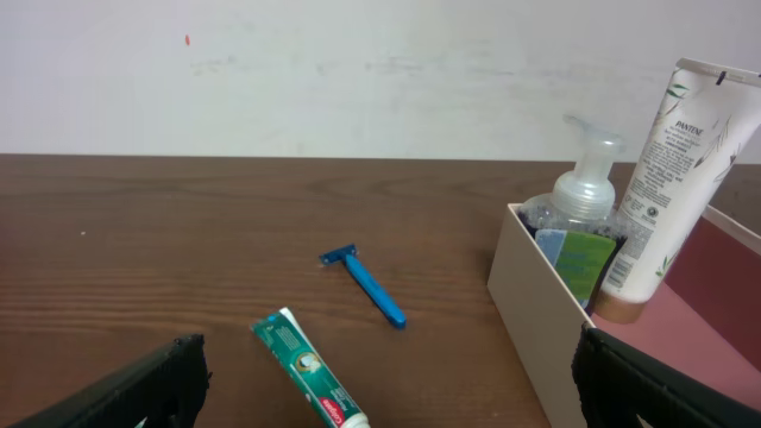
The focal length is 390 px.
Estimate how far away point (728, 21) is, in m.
0.551
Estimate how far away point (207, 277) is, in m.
0.366
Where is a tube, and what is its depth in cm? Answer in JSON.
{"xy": [706, 123], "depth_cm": 25.3}
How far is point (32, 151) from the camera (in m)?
0.577
